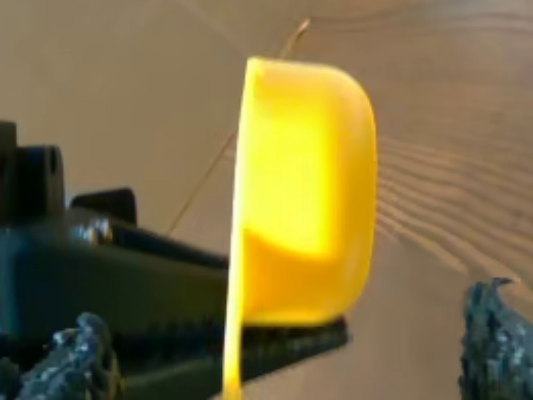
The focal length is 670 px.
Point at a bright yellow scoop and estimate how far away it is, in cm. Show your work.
Pixel: (305, 150)
Opposite edges: (230, 281), (360, 290)
Span in the image = √((360 - 230)² + (290 - 281)²) = 130 px
Physical span ≈ 2.7 cm
Distance = focal length × physical span / span in the image = 670 × 2.7 / 130 = 13.9 cm
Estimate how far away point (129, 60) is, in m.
0.785
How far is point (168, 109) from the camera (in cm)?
81.2
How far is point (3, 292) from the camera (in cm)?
12.7
